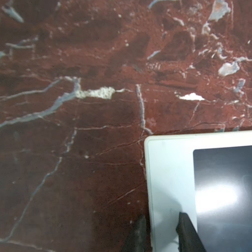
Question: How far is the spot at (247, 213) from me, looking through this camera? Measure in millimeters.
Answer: Estimated at 88 millimeters.

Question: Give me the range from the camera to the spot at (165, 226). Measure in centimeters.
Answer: Maybe 9.4 centimeters.

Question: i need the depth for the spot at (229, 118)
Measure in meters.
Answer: 0.089 meters, roughly.

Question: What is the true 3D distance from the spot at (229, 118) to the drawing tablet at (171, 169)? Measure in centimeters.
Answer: About 4.6 centimeters, straight-line.

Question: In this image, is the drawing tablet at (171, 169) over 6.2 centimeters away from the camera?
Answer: yes

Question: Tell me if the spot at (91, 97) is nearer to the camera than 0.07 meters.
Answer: no

